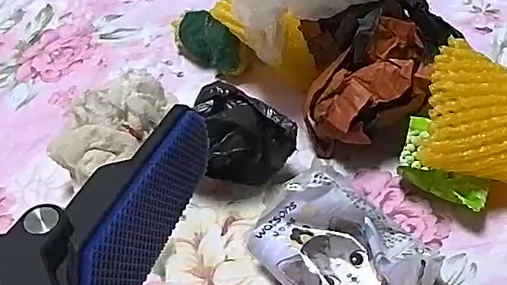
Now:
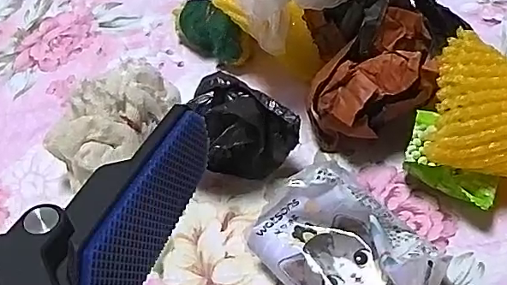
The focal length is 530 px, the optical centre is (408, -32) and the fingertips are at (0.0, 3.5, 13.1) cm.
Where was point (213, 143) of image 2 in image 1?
[213, 147]
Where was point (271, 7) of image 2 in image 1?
[268, 18]
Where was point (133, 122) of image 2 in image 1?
[134, 130]
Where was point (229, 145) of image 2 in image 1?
[227, 152]
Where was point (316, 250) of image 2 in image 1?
[313, 251]
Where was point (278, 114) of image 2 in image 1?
[276, 121]
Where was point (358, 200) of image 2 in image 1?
[353, 203]
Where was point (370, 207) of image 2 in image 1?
[364, 209]
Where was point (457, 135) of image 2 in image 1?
[449, 140]
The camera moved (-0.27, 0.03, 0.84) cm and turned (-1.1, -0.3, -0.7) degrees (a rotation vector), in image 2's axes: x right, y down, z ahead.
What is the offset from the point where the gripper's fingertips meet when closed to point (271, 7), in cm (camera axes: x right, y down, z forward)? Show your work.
In image 1: (268, 18)
Lens distortion: small
With the camera's turn undone = (268, 18) rotated by (1.1, 0.3, 0.7) degrees = (271, 6)
Shift in y = 6 - 7 = -1 px, too small to triangulate
Estimated depth ~ 25.7 cm
Right of the camera ~ -6.8 cm
Down from the camera ~ 1.9 cm
Offset = (right, down, depth) - fingertips = (-6.8, 1.9, 25.7) - (0.0, 3.5, 13.1) = (-6.8, -1.6, 12.6) cm
Between the fingers? no
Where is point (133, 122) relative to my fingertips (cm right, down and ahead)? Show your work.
In image 1: (134, 130)
Lens distortion: too large to triangulate
Estimated depth ~ 23.7 cm
Right of the camera ~ -14.1 cm
Down from the camera ~ 7.9 cm
Offset = (right, down, depth) - fingertips = (-14.1, 7.9, 23.7) - (0.0, 3.5, 13.1) = (-14.1, 4.4, 10.6) cm
Between the fingers? no
